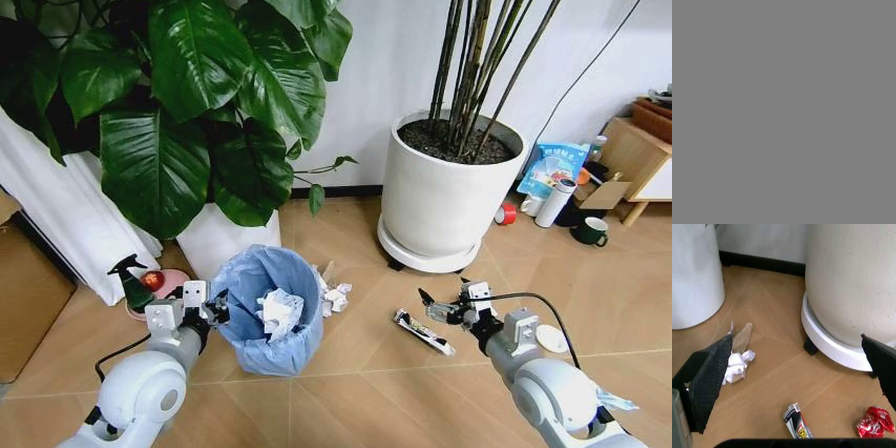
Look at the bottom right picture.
[INFO] point <779, 257> compared to the dark wrapper at pixel <796, 424>, nearer: the dark wrapper at pixel <796, 424>
[INFO] nearest to cam (point <870, 273>|the red scrap at pixel <875, 422>): point <870, 273>
[INFO] distance between point <761, 410> and the dark wrapper at pixel <796, 424>: 11.5 centimetres
[INFO] point <801, 420> depth (from camera): 42.7 centimetres
[INFO] point <738, 309> vs point <812, 346> closest: point <812, 346>
